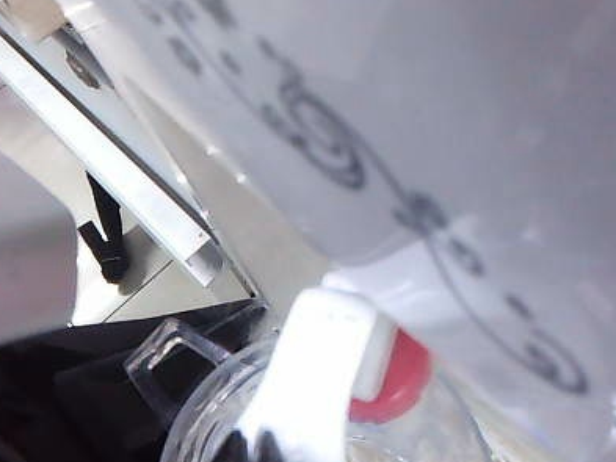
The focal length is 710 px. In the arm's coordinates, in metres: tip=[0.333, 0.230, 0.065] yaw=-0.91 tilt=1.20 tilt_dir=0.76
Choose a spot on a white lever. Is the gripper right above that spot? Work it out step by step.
White lever: pixel (311, 386)
Where the gripper would land: (250, 439)
Error right in the image: about 0.008 m
Error up in the image: about 0.007 m
Image right, in the arm's axes = (cos(yaw), sin(yaw)) = (cos(-0.91), sin(-0.91)) = (0.614, -0.790)
Image up, in the arm's axes = (-sin(yaw), cos(yaw)) = (0.790, 0.614)
Move = error right * image right + error up * image up = 0.008 * (0.614, -0.790) + 0.007 * (0.790, 0.614) = (0.010, -0.002) m
Goal = tip + move = (0.333, 0.230) + (0.010, -0.002) = (0.343, 0.228) m
Distance to move = sqrt(0.010^2 + (-0.002)^2) = 0.010 m
Lined up (within 0.02 m)? 0.010 < 0.02, so yes
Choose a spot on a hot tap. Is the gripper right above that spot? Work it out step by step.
Hot tap: pixel (395, 376)
Where the gripper would land: (250, 439)
Error right in the image: about 0.016 m
Error up in the image: about 0.018 m
Image right, in the arm's axes = (cos(yaw), sin(yaw)) = (cos(-0.91), sin(-0.91)) = (0.614, -0.790)
Image up, in the arm's axes = (-sin(yaw), cos(yaw)) = (0.790, 0.614)
Move = error right * image right + error up * image up = 0.016 * (0.614, -0.790) + 0.018 * (0.790, 0.614) = (0.024, -0.002) m
Goal = tip + move = (0.333, 0.230) + (0.024, -0.002) = (0.357, 0.228) m
Distance to move = sqrt(0.024^2 + (-0.002)^2) = 0.024 m
Lined up (within 0.02 m)? 0.024 >= 0.02, so no
